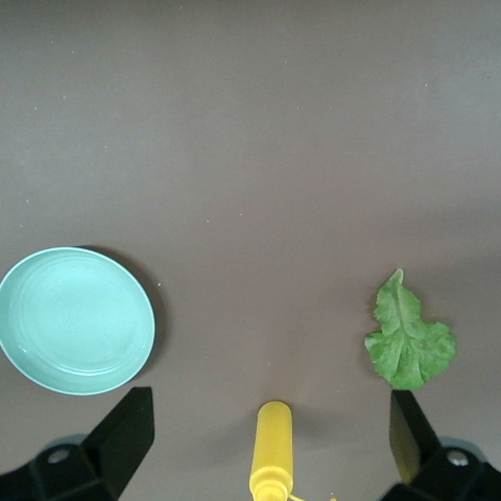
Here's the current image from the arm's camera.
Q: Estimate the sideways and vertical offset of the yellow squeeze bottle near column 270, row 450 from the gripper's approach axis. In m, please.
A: You'd move 0.023 meters left and 0.204 meters down.
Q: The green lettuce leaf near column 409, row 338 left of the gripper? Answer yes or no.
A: no
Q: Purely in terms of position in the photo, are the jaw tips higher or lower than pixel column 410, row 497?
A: The jaw tips are higher in the photo.
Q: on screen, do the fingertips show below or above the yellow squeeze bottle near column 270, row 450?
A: The fingertips appear above the yellow squeeze bottle near column 270, row 450 in the photo.
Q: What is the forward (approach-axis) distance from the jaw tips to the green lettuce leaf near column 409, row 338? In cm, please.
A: Approx. 37.1 centimeters.
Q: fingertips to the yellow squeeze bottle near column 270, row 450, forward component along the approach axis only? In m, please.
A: 0.280 meters forward.
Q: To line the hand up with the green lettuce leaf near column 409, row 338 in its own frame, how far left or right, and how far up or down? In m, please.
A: It's 0.160 meters right and 0.101 meters down in the gripper's frame.
